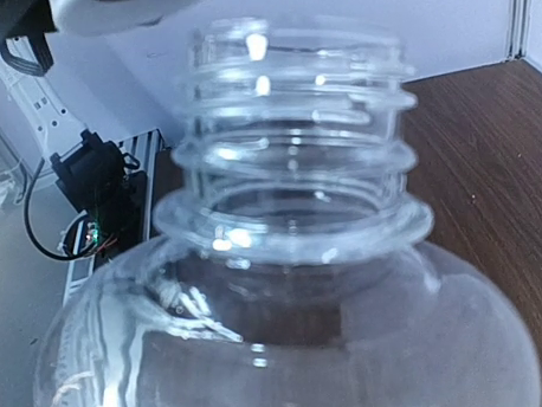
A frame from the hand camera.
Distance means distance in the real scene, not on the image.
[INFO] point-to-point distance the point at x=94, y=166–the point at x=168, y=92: 248 mm.
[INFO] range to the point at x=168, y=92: 645 mm.
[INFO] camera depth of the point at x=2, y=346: 439 mm.
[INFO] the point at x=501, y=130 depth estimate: 511 mm.
